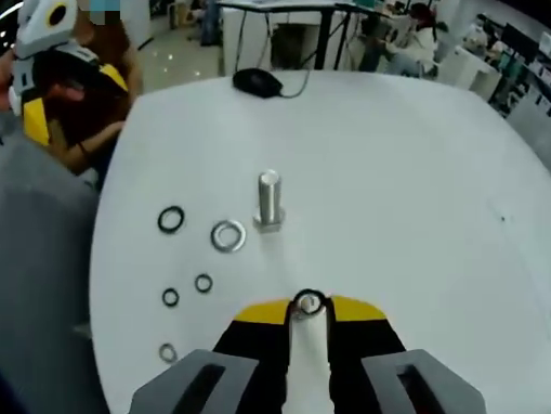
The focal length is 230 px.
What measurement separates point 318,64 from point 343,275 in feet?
2.518

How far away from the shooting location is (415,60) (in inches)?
56.65

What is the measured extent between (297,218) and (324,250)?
0.151 feet

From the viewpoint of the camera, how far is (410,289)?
196 mm

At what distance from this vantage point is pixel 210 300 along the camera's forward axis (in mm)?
193

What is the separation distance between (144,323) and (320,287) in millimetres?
175

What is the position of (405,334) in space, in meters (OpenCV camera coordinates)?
(0.120, 0.125, 0.170)

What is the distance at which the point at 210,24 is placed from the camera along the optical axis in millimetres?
2574

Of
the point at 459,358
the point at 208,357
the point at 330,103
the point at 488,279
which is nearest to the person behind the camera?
the point at 208,357

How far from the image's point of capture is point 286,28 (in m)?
1.904

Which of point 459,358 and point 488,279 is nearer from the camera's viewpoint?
point 459,358

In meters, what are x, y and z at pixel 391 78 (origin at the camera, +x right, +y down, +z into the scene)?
(0.316, -0.361, 0.510)

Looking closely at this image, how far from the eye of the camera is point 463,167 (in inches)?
12.18

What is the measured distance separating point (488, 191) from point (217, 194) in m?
0.448

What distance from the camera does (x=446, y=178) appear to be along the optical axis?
0.290 meters

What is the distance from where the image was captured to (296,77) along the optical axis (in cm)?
45.2

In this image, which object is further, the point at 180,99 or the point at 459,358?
the point at 180,99
